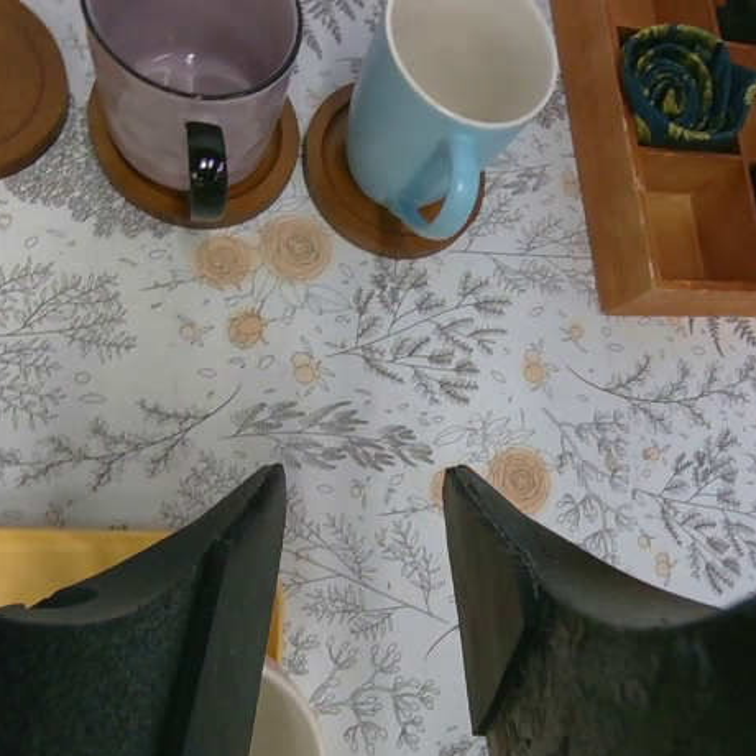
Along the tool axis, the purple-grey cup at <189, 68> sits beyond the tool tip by 27.2 cm.
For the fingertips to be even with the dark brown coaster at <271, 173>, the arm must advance 23.6 cm.
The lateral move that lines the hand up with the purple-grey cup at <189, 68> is 9.5 cm to the left.
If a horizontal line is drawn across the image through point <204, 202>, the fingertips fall below it.
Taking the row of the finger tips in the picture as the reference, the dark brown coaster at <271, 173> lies above it.
